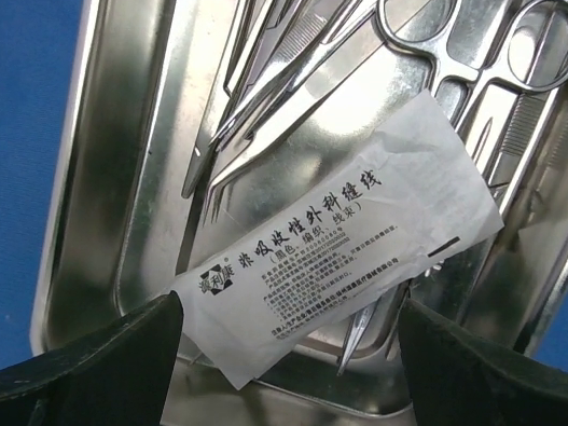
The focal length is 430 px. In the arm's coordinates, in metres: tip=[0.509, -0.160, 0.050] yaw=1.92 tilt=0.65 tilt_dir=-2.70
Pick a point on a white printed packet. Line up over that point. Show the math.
White printed packet: pixel (344, 243)
Spot straight below the gripper: (292, 292)
Offset right in the image ≈ 0.020 m
Offset up in the image ≈ 0.020 m
Image right, in the arm's axes = (cos(yaw), sin(yaw)) = (cos(1.92), sin(1.92)) = (-0.342, 0.940)
Image up, in the arm's axes = (-sin(yaw), cos(yaw)) = (-0.940, -0.342)
Move = offset right × image right + offset up × image up = 0.020 × (-0.342, 0.940) + 0.020 × (-0.940, -0.342) = (-0.026, 0.012) m
New position = tip + move = (0.509, -0.160) + (-0.026, 0.012) = (0.483, -0.148) m
Distance to move = √((-0.026)² + 0.012²) = 0.029 m
Lined up already (within 0.02 m)? 0.029 ≥ 0.02, so no
